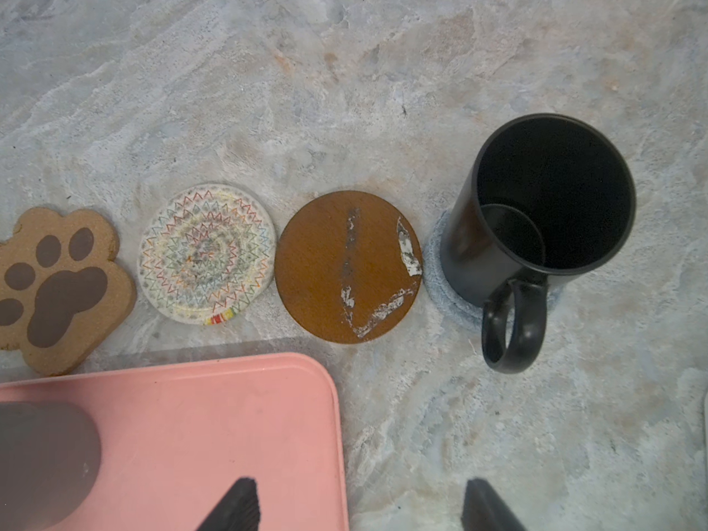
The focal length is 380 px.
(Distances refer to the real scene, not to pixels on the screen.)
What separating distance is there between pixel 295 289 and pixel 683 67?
36.7cm

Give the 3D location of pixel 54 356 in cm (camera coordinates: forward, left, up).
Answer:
(27.5, 21.8, -6.3)

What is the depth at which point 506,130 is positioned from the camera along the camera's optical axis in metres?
0.197

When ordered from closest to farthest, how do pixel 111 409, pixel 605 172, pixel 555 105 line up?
pixel 605 172
pixel 111 409
pixel 555 105

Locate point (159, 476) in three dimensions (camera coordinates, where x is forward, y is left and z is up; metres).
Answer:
(0.252, 0.132, -0.135)

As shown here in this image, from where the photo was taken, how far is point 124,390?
0.268 metres

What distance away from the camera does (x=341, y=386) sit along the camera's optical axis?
26.4 centimetres

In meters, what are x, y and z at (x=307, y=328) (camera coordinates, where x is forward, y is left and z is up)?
(0.266, 0.033, -0.042)

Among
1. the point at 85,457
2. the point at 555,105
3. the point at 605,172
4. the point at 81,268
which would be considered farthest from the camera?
the point at 555,105

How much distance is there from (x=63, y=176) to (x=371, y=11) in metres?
0.297

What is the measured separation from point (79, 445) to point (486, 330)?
273 millimetres

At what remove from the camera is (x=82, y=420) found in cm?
25.5

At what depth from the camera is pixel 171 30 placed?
35.7 cm

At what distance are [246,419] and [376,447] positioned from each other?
0.092m

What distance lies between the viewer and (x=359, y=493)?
0.245m

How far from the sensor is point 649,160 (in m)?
0.300

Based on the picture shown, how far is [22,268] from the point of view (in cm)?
29.4

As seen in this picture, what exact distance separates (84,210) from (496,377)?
338 mm

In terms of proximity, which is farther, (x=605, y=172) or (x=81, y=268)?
(x=81, y=268)

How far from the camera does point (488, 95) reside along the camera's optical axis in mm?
323

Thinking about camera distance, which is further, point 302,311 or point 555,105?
point 555,105

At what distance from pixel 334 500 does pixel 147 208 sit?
0.252 metres
